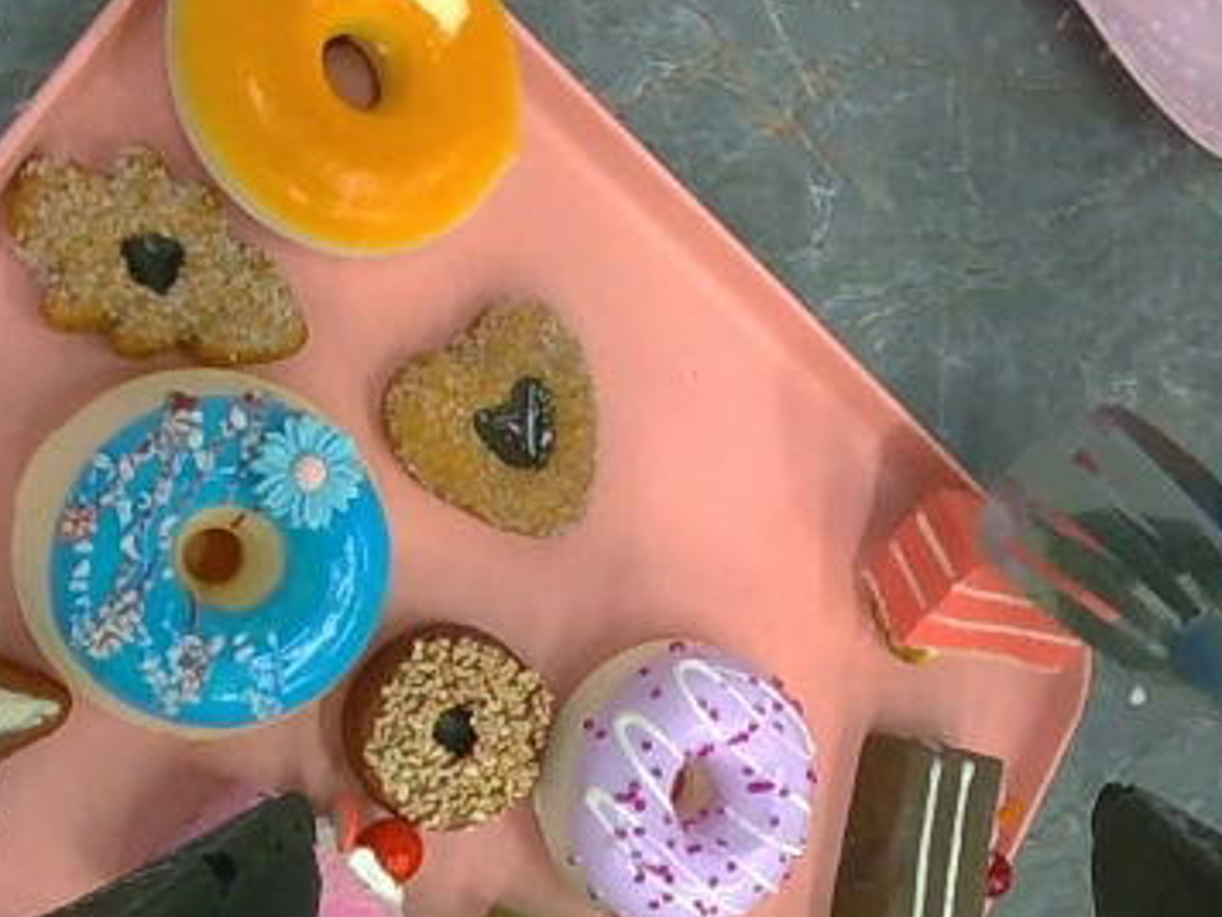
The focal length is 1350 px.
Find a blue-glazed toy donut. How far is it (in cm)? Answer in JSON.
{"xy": [204, 534], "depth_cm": 26.0}
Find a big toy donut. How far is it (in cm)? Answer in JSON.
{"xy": [334, 29], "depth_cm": 25.2}
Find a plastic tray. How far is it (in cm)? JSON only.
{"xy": [760, 458], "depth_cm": 34.8}
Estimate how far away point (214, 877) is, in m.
0.121
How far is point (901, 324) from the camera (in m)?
0.375
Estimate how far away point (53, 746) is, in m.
0.258
